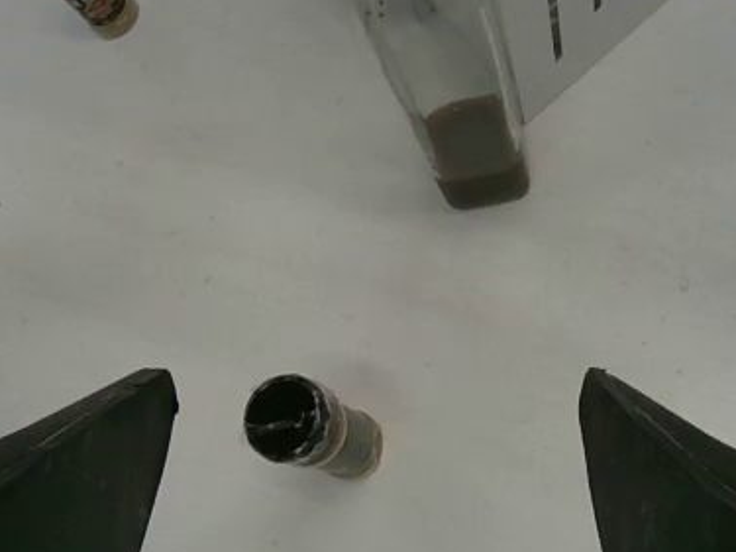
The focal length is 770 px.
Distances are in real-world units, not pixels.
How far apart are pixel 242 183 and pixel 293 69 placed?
9.1 cm

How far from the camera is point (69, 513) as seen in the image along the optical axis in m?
0.108

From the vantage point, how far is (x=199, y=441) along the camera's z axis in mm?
480

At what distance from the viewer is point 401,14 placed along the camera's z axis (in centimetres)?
32.0

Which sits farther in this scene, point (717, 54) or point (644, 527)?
point (717, 54)

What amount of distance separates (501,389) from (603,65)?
0.708 ft

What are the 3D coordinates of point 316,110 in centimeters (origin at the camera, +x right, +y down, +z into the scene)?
(-3.4, -11.3, 53.6)

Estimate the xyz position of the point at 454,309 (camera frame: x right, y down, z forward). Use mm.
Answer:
(52, 20, 458)

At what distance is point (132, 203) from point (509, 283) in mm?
278

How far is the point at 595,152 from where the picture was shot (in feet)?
1.520

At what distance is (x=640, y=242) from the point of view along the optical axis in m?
0.437

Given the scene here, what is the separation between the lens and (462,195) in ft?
1.509

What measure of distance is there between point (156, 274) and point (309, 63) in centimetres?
18.2

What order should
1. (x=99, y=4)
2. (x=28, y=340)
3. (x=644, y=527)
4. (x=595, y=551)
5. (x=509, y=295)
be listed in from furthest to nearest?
1. (x=99, y=4)
2. (x=28, y=340)
3. (x=509, y=295)
4. (x=595, y=551)
5. (x=644, y=527)

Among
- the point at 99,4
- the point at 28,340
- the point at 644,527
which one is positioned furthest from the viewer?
the point at 99,4

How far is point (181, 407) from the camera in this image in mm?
492

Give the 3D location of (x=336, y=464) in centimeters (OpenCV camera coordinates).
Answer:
(-1.6, 9.9, 40.0)

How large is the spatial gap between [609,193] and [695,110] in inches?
2.86

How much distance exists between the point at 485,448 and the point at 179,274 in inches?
9.40

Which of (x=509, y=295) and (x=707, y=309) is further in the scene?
(x=509, y=295)

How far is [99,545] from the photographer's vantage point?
0.386 feet

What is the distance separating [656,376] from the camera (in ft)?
1.342
